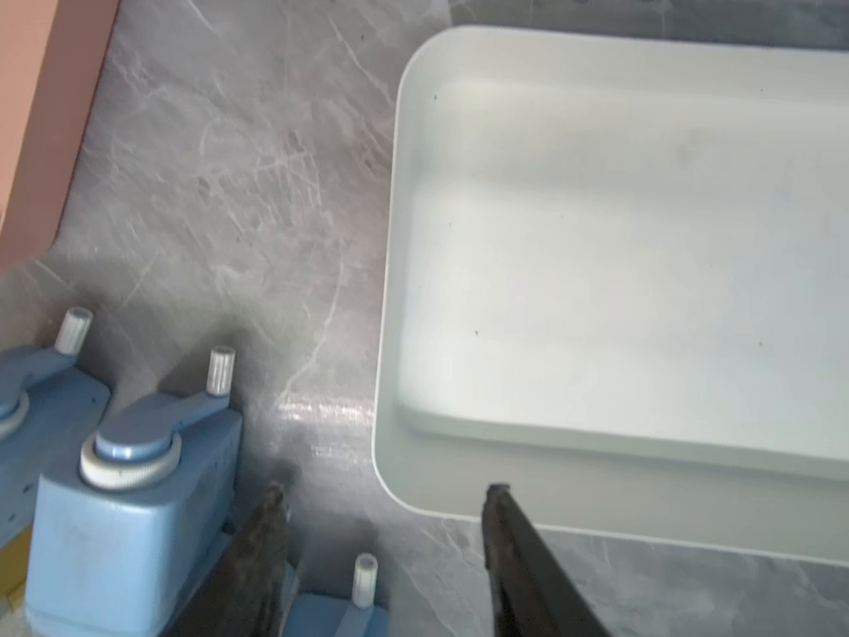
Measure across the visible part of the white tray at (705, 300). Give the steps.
Actual size ≈ 18.8 cm
Edge pixels: (695, 545), (728, 47)
Size in the image = √((728 - 695)² + (545 - 47)²) = 499 px
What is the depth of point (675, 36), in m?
0.20
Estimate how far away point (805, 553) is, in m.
0.18
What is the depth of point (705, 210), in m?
0.20
